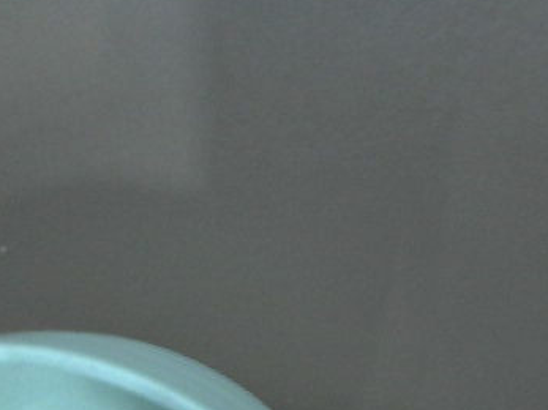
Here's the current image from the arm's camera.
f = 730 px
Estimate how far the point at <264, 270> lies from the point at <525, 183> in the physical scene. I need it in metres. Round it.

The real-world distance between the point at <525, 183> and the point at <264, 270> is approximately 0.06 meters.

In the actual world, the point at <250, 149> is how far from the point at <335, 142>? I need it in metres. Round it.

The point at <250, 149> and the point at <335, 142> are 0.02 meters apart.

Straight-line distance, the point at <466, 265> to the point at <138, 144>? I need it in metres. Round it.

The 3D distance between the point at <466, 265> and the point at <138, 144> comes to 0.08 meters.

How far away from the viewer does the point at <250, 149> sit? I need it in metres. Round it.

The estimated depth of the point at <250, 149> from the camera is 0.17 meters.

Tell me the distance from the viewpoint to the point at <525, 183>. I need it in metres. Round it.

In camera coordinates, the point at <525, 183> has a depth of 0.16 meters.

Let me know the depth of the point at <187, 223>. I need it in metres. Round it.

The estimated depth of the point at <187, 223> from the camera is 0.18 meters.

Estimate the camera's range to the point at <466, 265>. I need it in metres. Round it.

The distance between the lens and the point at <466, 265> is 0.17 meters.

